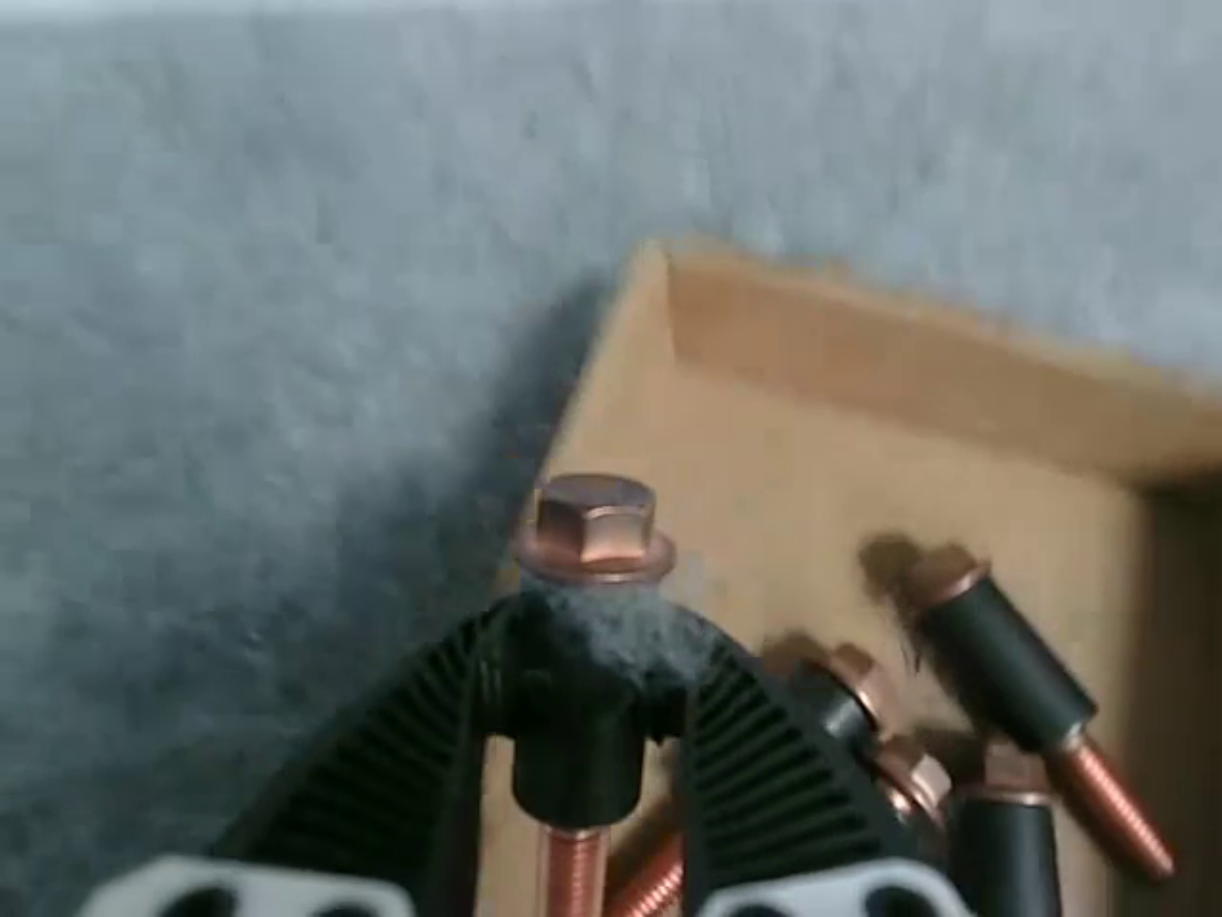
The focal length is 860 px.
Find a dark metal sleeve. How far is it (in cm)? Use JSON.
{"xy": [1007, 673], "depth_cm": 17.8}
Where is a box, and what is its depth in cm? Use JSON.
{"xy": [808, 419], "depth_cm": 22.0}
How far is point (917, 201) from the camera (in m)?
0.258
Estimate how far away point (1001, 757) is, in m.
0.173
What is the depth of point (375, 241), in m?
0.245
